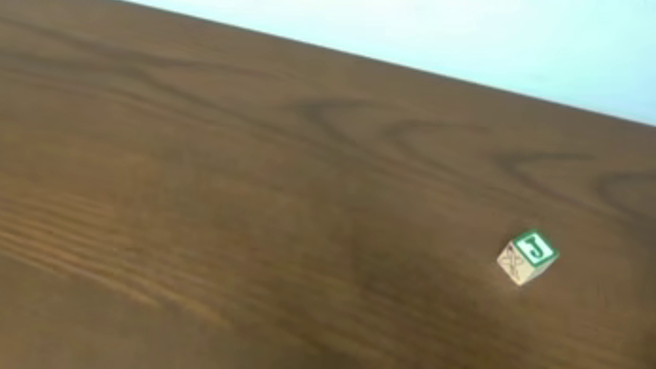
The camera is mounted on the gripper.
less depth (point [305, 333] vs point [171, 116]) = point [305, 333]
point [430, 80] distance to camera = 68.8 centimeters
Distance (point [430, 80], point [641, 214]) = 24.1 centimeters
estimated depth of point [6, 70] = 60.1 centimeters
distant one of point [638, 360], point [44, 63] = point [44, 63]
